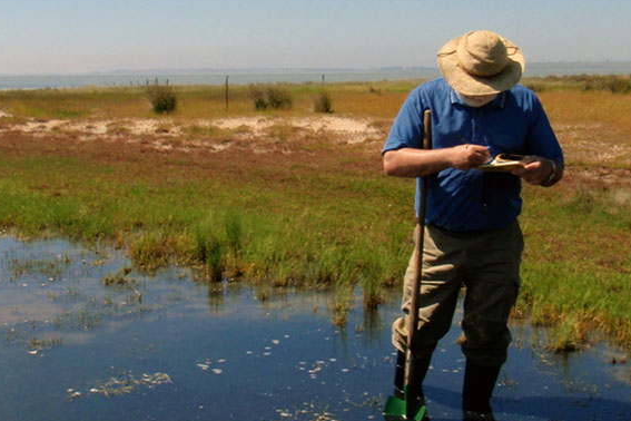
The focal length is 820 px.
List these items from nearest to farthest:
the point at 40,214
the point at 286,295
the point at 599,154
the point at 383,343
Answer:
the point at 383,343
the point at 286,295
the point at 40,214
the point at 599,154

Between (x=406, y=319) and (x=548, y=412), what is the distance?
1008mm

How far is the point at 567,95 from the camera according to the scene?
1203 inches

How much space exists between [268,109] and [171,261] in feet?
65.9

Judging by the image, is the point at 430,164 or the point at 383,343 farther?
the point at 383,343

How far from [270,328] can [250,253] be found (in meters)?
1.70

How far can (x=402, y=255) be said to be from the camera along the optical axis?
7.63 m

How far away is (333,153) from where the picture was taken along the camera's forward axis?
17.1 meters

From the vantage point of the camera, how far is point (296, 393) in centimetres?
473

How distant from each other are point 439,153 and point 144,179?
9752 millimetres

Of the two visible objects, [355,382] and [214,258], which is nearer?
[355,382]

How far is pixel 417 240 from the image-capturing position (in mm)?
4055

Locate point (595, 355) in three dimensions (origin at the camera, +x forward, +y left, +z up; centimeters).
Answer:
(537, -184, -95)

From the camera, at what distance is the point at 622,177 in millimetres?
13492

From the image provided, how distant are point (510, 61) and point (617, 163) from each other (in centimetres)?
1193

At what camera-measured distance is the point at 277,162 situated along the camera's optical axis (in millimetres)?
15580

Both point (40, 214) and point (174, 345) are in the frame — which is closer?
point (174, 345)

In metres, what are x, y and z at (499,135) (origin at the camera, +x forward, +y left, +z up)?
(3.84, -0.86, 0.35)

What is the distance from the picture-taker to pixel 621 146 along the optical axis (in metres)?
17.0

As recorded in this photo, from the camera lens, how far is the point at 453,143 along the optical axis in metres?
3.87

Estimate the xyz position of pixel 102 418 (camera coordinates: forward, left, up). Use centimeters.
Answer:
(437, 113, -110)

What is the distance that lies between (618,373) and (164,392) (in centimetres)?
276

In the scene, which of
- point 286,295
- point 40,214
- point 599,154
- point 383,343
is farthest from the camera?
point 599,154
